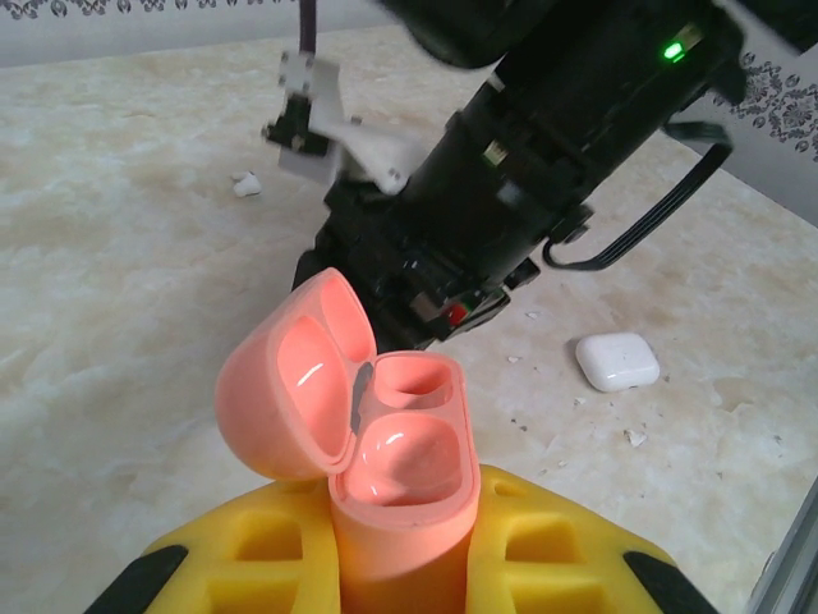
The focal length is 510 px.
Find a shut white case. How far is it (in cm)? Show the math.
Pixel: (617, 361)
Edge pixels: (611, 332), (623, 389)
Size in the image = sqrt((623 - 611)**2 + (389 - 332)**2) = 58 px
True size ~ 4.3 cm
Depth = focal length * true size / size in the image = 510 * 4.3 / 58 = 37.8 cm
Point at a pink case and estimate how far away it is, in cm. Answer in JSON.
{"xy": [399, 537], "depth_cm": 6.3}
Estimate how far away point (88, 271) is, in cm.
34.1
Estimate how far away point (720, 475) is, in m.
0.337
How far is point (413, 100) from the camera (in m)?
0.593
